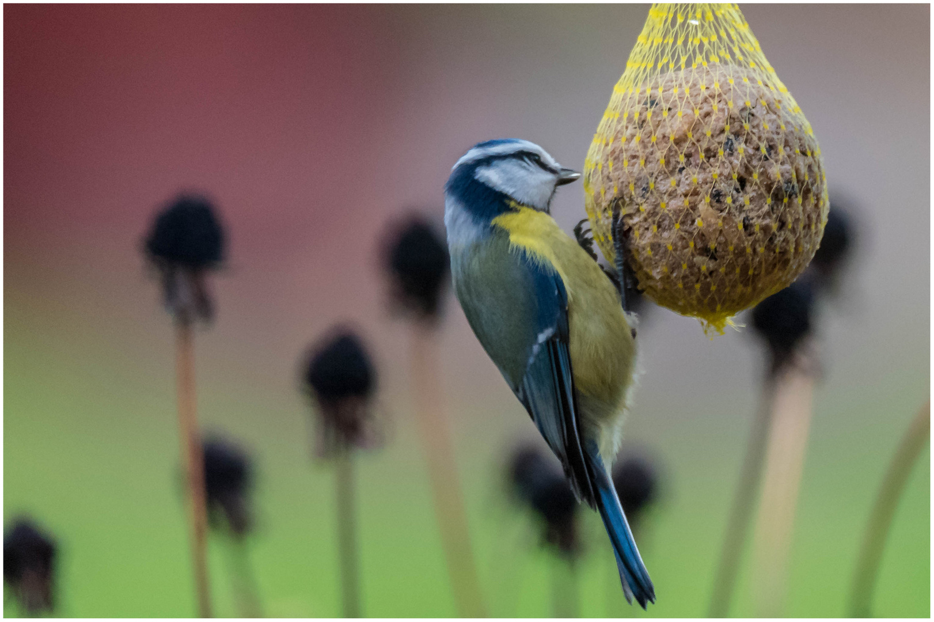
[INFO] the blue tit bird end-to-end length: 11 centimetres
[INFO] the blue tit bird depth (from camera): 26 centimetres
